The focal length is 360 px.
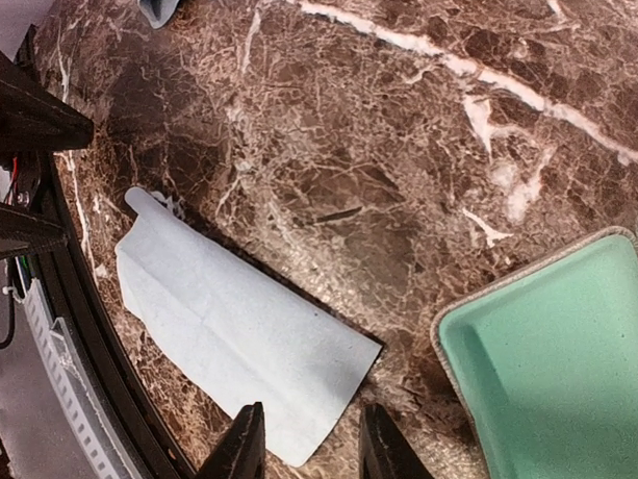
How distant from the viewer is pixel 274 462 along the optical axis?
0.134 metres

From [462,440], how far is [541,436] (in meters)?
0.028

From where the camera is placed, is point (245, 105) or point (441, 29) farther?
point (245, 105)

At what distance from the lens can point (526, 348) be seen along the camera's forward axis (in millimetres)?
94

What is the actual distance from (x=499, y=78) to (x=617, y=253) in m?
0.067

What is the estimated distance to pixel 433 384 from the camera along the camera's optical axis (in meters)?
0.108

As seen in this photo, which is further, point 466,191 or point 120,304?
point 120,304

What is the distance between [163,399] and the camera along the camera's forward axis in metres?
0.163

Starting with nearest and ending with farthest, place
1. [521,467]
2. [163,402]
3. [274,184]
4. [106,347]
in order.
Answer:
[521,467]
[274,184]
[163,402]
[106,347]

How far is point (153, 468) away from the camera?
17.0 cm

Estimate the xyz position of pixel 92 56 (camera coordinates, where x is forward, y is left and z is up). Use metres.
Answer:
(0.210, 0.173, 0.140)

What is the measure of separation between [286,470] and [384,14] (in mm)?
190

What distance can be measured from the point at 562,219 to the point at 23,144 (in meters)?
0.219

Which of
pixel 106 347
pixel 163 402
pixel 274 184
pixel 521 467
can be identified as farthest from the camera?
pixel 106 347

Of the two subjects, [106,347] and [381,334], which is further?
[106,347]

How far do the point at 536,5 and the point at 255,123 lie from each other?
0.120m

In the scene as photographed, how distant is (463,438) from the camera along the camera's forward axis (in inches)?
4.05

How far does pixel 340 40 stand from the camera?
12.5 cm

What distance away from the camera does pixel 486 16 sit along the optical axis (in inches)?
3.98

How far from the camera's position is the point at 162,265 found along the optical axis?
0.157 m

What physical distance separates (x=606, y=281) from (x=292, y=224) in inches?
4.30

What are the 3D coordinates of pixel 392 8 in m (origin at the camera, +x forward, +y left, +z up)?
(0.116, -0.029, 0.088)

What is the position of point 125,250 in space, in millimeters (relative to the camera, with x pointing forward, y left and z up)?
(164, 99, -6)
